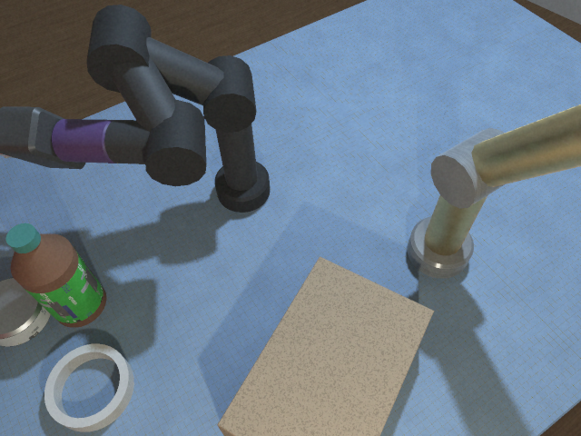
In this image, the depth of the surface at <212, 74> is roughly 565 millimeters.
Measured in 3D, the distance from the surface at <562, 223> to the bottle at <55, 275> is 678 millimeters.
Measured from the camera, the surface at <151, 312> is 655 millimeters away.
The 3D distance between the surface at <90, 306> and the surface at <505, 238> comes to 570 millimeters.
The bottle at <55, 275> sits 550 millimeters from the camera.
